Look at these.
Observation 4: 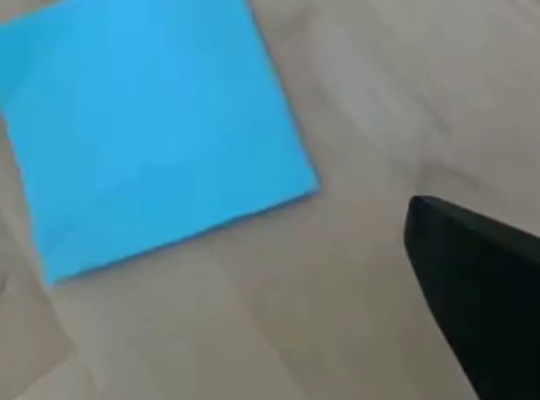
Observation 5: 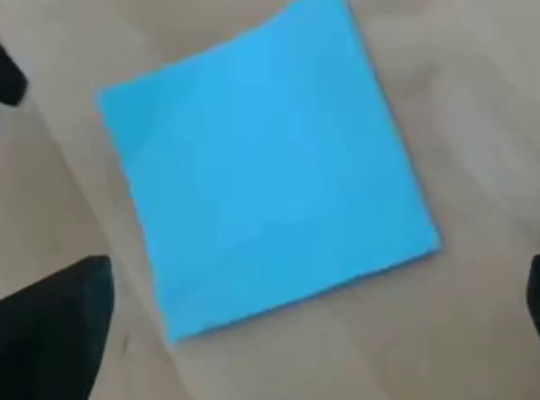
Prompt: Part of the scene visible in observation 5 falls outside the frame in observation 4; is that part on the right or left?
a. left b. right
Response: a. left

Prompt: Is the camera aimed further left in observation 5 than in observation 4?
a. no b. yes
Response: b. yes

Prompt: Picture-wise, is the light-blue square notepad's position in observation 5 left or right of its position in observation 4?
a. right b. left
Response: a. right

